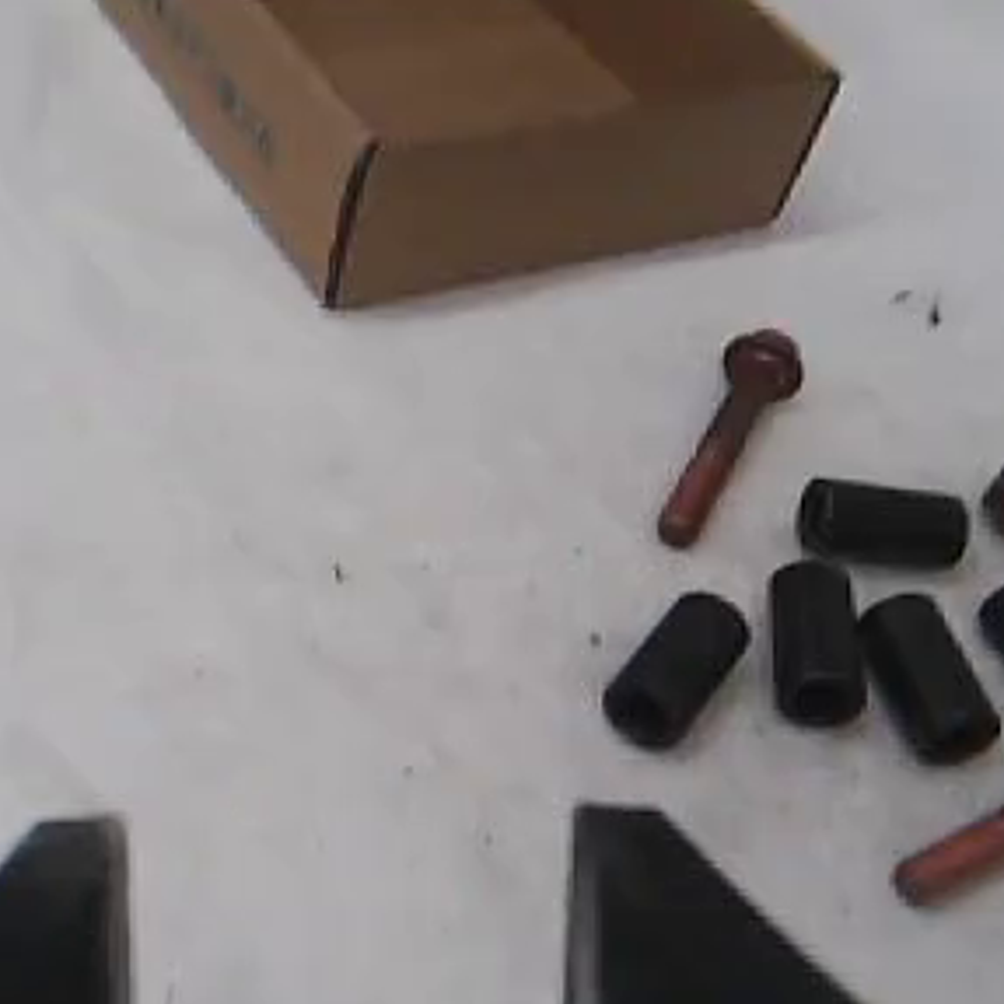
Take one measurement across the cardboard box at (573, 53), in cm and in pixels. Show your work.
Actual size ≈ 17.0 cm
Opposite edges: (152, 72), (805, 43)
Size in the image = √((805 − 152)² + (72 − 43)²) = 654 px
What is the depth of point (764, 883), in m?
0.312
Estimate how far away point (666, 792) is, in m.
0.323
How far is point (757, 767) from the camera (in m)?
0.331
